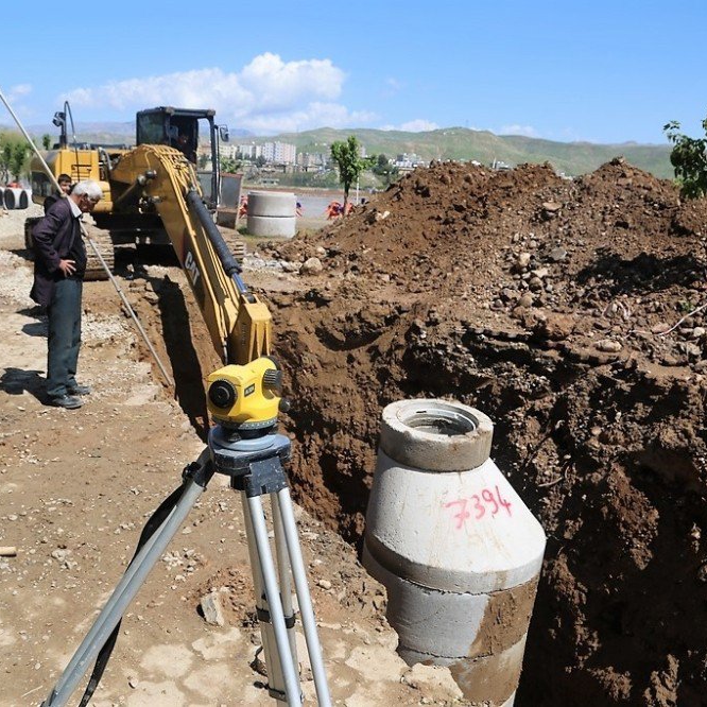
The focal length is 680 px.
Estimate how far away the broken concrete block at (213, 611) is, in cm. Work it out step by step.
Edges: (211, 591), (218, 626)
Physical size ≈ 20.6 cm
Size in the image = √((218 - 211)² + (626 - 591)²) = 36 px
Depth = focal length × physical size / size in the image = 680 × 20.6 / 36 = 389.1 cm
